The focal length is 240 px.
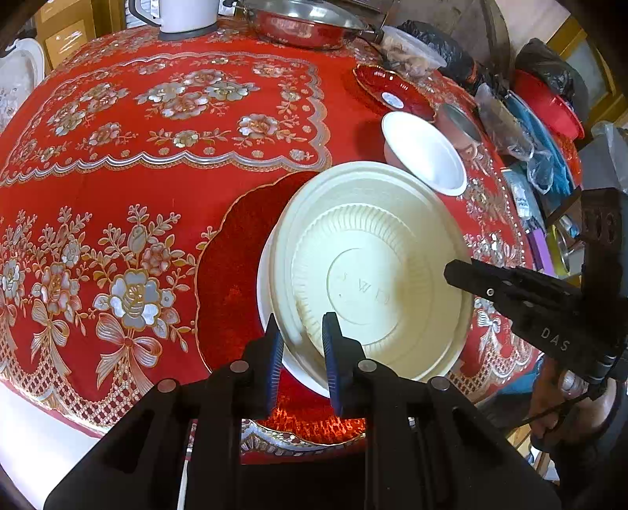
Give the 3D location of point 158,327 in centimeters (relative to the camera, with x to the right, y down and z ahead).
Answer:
(-11.4, 5.6, 16.2)

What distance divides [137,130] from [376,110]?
33.6 cm

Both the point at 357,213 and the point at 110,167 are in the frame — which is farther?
the point at 110,167

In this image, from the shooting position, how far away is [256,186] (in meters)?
0.220

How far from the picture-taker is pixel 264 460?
14.8cm

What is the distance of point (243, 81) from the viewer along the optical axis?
0.269 metres

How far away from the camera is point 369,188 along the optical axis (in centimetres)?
15.3

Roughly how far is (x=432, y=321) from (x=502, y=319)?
0.227m

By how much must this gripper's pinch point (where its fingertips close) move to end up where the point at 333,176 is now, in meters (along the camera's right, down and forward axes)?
(0.018, -0.082, 0.003)

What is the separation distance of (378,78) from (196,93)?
12.23 inches

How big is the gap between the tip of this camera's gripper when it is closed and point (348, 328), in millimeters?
40

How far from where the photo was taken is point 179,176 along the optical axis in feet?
0.670

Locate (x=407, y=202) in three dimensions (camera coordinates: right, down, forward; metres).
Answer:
(0.076, -0.040, 0.160)

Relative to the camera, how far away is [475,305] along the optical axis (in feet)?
0.811

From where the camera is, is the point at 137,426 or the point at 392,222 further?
the point at 392,222

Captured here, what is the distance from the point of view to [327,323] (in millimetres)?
107

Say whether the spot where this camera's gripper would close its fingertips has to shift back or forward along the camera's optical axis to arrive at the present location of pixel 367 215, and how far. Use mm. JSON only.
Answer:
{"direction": "forward", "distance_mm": 37}

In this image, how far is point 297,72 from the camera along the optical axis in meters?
0.303

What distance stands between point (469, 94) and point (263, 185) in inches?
34.36

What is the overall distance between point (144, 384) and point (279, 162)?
0.796ft

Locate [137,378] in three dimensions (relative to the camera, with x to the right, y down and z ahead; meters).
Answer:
(-0.133, 0.098, 0.144)

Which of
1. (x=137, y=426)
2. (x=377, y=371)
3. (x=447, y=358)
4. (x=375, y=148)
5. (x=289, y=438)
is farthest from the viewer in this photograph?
(x=375, y=148)

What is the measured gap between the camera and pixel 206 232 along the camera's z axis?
0.195m

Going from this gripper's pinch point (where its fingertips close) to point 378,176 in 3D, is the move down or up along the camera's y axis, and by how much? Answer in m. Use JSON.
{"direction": "up", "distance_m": 0.088}

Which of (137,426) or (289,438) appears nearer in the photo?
(137,426)

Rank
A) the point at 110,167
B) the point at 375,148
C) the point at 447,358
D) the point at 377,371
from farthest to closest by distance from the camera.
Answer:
the point at 375,148 > the point at 110,167 > the point at 447,358 > the point at 377,371

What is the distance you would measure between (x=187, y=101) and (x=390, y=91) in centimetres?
34.4
